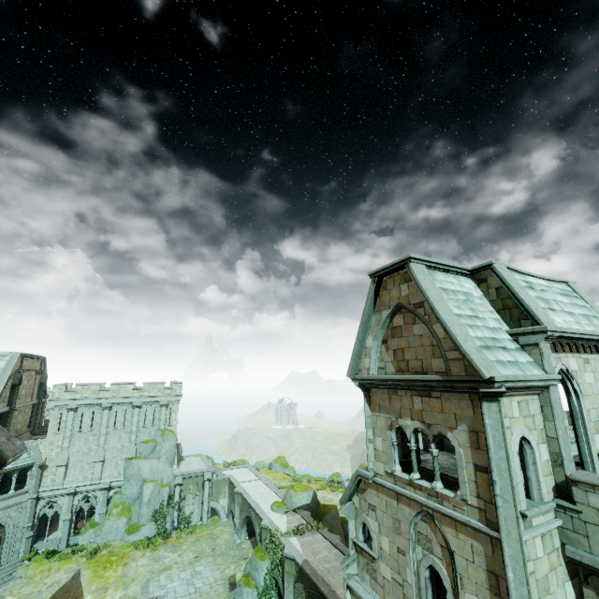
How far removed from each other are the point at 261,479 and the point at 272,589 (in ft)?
46.2

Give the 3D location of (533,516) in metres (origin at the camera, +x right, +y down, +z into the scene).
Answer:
(6.57, 6.08, 8.40)

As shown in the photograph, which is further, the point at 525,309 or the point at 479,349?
the point at 525,309

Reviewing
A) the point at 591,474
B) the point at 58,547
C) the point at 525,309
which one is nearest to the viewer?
the point at 591,474

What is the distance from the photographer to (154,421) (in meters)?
37.9

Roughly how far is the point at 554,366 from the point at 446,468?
6286mm

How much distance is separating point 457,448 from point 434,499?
6.90ft

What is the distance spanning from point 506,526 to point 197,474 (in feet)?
127

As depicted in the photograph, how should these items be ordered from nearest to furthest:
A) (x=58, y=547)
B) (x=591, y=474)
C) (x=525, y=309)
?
1. (x=591, y=474)
2. (x=525, y=309)
3. (x=58, y=547)

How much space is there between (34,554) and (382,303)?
43395mm

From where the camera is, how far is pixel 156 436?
37.2m

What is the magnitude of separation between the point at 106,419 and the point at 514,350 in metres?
41.4

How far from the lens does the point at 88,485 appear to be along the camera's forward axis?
33.2 meters

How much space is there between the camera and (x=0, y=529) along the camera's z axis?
28625 millimetres

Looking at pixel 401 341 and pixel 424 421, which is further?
pixel 401 341

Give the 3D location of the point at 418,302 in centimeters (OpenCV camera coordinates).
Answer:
(445, 12, 1116)

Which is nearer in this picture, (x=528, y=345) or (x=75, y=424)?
(x=528, y=345)

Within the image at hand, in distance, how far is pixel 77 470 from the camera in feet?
109

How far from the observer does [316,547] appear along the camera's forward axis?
23844 mm

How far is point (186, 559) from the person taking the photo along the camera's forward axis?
30359 millimetres

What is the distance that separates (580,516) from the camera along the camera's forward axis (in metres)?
8.52

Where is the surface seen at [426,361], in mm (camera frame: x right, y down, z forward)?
(4635, 2275, 10945)

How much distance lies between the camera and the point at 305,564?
21.2 meters
